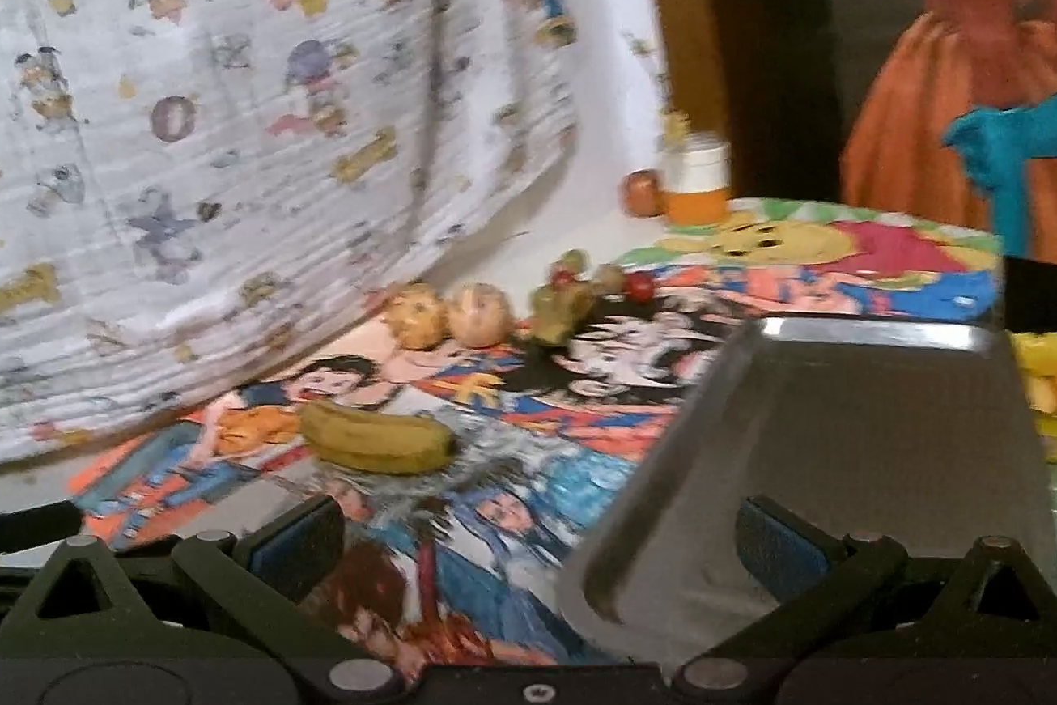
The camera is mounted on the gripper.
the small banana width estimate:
3.4 cm
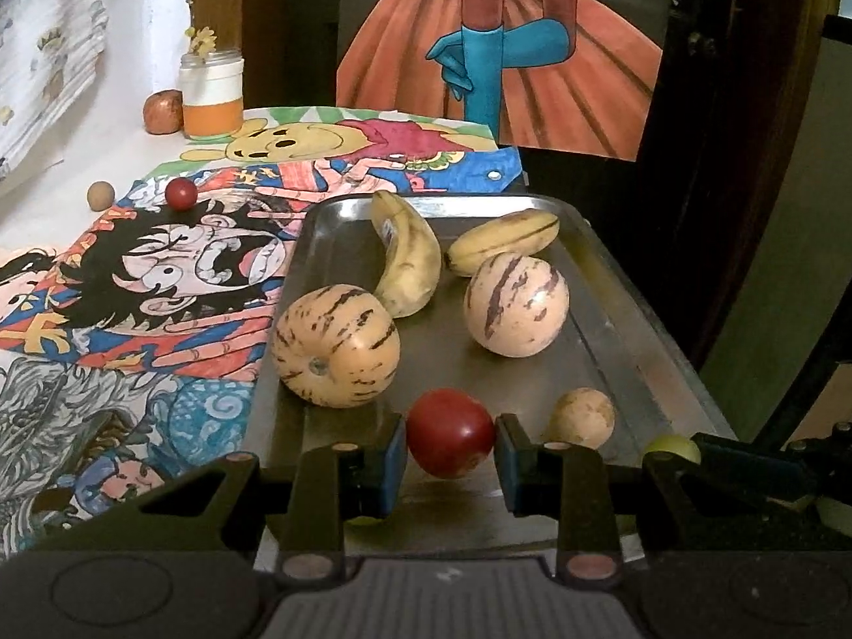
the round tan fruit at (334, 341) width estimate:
5.2 cm
